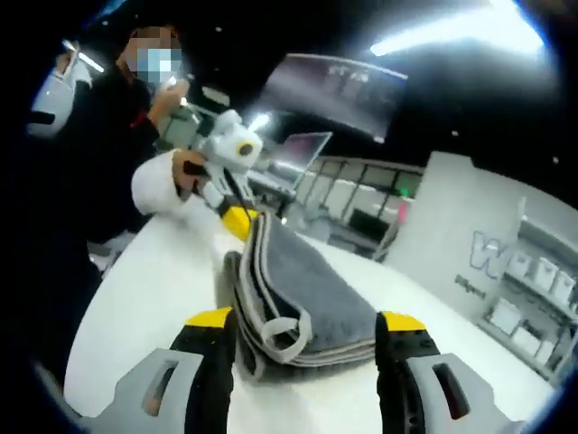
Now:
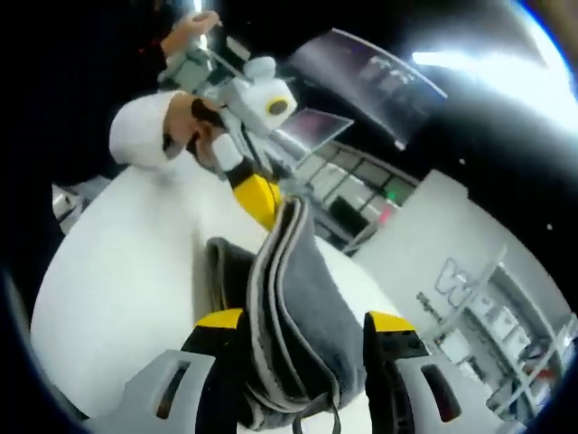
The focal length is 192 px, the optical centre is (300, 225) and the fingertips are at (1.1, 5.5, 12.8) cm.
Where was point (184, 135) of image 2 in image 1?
[189, 182]
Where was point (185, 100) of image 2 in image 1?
[182, 156]
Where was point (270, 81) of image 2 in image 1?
[233, 132]
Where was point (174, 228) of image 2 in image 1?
[194, 255]
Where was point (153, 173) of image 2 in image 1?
[171, 216]
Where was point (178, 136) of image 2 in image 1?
[184, 184]
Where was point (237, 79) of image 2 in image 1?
[211, 134]
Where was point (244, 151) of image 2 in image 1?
[224, 191]
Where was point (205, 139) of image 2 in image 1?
[201, 185]
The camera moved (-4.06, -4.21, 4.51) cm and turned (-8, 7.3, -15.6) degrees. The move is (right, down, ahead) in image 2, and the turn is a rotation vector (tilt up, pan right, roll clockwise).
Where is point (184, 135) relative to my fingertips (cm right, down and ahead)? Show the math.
In image 1: (189, 182)
Lens distortion: too large to triangulate
Depth by eye ~ 18.0 cm
Right of the camera ~ -13.9 cm
Down from the camera ~ -10.8 cm
Offset = (right, down, depth) - fingertips = (-13.9, -10.8, 18.0) - (1.1, 5.5, 12.8) = (-15.0, -16.3, 5.2) cm
Between the fingers? no
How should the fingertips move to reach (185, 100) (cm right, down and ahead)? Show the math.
In image 1: (182, 156)
Lens distortion: too large to triangulate
Depth by eye ~ 15.8 cm
Right of the camera ~ -13.5 cm
Down from the camera ~ -14.5 cm
Offset = (right, down, depth) - fingertips = (-13.5, -14.5, 15.8) - (1.1, 5.5, 12.8) = (-14.6, -20.0, 3.0) cm
Between the fingers? no
